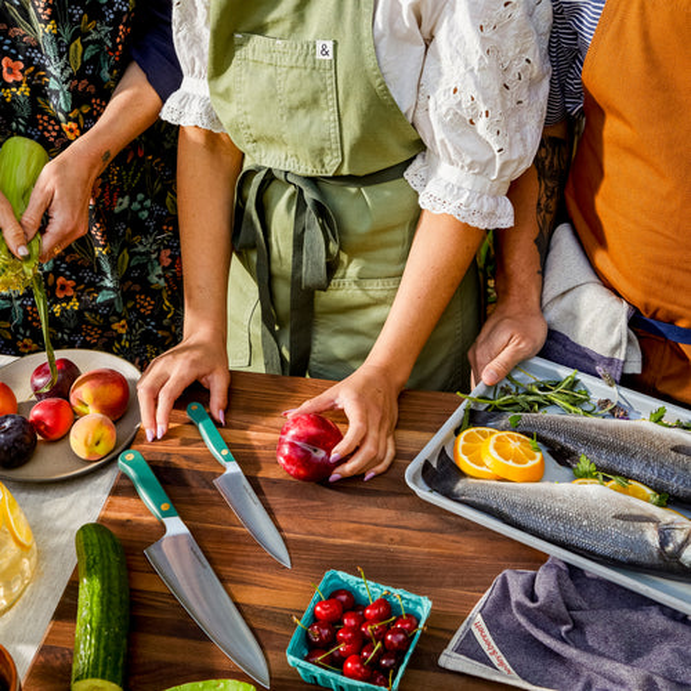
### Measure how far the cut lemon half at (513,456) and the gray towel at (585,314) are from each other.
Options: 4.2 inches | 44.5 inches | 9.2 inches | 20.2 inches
9.2 inches

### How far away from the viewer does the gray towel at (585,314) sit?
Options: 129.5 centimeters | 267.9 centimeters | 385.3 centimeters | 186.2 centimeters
129.5 centimeters

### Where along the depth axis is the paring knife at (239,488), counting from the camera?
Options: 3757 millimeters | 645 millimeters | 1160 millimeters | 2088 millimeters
1160 millimeters

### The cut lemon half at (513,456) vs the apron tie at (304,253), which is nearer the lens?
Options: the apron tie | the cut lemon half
the cut lemon half

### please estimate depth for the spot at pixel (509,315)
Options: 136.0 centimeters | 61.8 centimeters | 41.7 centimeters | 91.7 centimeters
136.0 centimeters

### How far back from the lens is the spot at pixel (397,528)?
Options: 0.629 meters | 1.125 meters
1.125 meters

